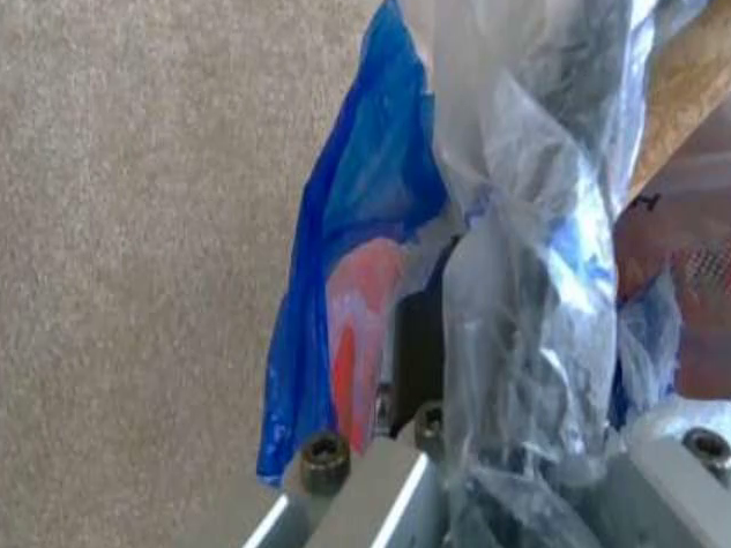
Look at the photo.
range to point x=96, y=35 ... 40.1 centimetres.
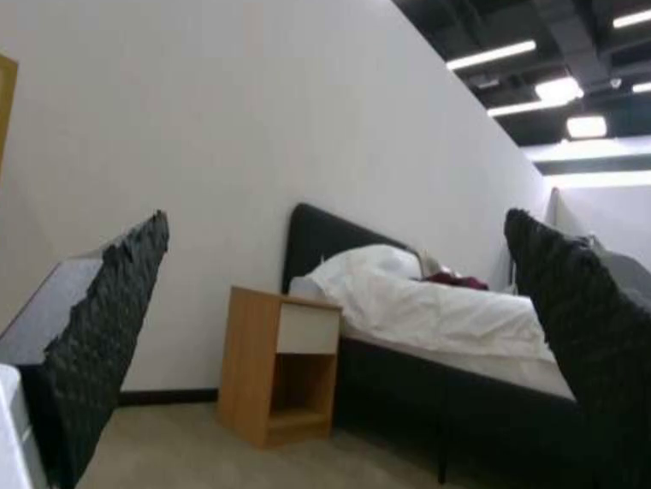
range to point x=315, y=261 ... 236.2 centimetres.
